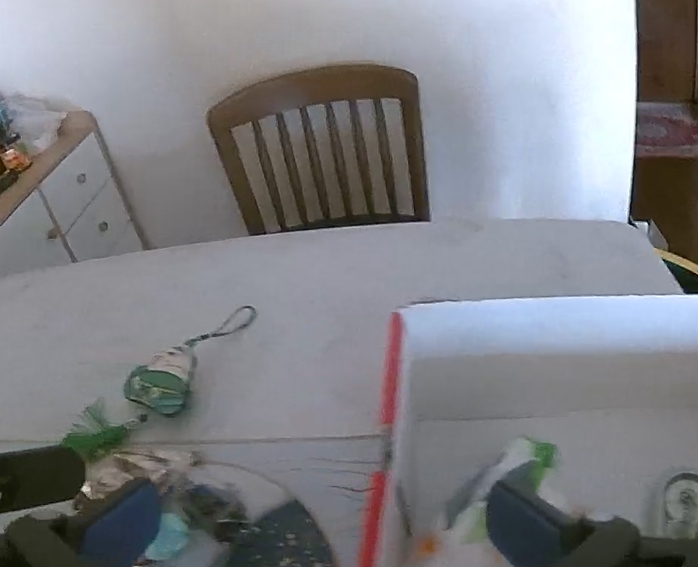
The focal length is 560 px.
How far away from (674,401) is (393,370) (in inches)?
9.00

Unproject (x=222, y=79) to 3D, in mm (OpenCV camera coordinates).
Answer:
(-285, -480, 1229)

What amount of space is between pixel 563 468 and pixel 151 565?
30.4 centimetres

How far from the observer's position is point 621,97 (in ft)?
3.891

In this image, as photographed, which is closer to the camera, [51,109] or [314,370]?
[314,370]

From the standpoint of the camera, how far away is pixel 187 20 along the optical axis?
1.143 m

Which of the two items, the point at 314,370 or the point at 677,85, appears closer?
the point at 314,370

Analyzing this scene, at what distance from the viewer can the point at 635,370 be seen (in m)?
0.360

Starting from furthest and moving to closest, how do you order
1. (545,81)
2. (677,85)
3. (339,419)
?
(677,85) > (545,81) > (339,419)

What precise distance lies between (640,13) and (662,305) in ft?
9.355

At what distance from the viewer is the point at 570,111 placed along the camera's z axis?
1.224 metres

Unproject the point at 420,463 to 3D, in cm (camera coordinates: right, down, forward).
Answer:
(5.2, 12.8, 38.8)

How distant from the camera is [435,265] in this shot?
1.895 feet

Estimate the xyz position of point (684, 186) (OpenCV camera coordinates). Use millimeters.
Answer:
(1412, -450, 2065)

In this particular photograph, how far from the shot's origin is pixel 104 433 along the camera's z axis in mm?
450

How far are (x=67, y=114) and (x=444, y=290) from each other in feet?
3.795

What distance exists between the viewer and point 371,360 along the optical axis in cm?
48.6

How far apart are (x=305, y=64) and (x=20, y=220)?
27.25 inches

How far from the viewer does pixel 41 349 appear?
0.592 m

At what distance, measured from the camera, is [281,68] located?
1213 millimetres

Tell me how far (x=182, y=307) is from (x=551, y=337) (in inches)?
15.67

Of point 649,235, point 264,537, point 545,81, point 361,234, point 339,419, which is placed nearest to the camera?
point 264,537

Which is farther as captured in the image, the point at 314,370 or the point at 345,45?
the point at 345,45
